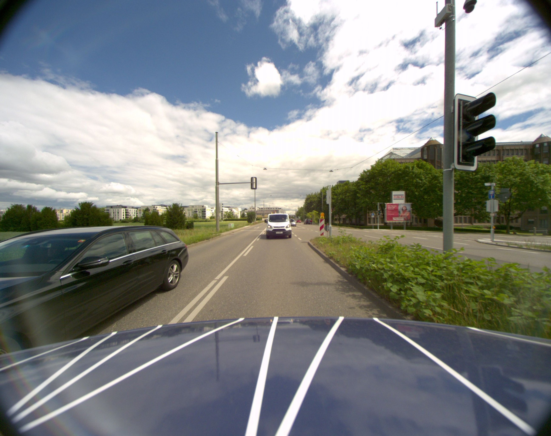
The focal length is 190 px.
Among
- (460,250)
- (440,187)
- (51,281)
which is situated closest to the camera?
(51,281)

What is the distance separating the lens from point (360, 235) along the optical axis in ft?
58.7

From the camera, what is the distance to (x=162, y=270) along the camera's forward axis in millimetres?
4024

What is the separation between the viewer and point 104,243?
9.92 ft

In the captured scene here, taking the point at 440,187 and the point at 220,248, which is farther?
the point at 440,187

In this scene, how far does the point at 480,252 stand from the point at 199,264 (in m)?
12.5

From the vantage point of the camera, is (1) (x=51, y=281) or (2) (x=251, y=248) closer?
(1) (x=51, y=281)

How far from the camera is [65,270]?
3061 mm

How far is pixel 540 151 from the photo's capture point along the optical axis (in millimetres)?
51780

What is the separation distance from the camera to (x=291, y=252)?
9409 millimetres

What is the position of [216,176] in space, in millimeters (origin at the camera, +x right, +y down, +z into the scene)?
(-6345, -4619, 20515)

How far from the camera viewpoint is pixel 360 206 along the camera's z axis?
1712 inches

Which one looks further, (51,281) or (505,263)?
(505,263)

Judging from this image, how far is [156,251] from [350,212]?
151 feet

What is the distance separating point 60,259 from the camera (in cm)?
317

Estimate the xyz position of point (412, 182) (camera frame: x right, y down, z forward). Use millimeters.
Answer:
(23998, -6663, 34293)

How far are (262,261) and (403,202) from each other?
34.0 meters

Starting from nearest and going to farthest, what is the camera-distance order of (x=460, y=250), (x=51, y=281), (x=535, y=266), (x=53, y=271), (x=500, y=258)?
(x=51, y=281) < (x=53, y=271) < (x=535, y=266) < (x=500, y=258) < (x=460, y=250)

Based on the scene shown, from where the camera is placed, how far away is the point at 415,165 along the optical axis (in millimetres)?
34726

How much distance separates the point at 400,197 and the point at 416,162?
25.7ft

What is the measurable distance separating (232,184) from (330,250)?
15553 mm

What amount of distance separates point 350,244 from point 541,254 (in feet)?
28.8

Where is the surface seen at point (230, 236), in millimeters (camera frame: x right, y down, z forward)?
(-4354, 1529, 18323)
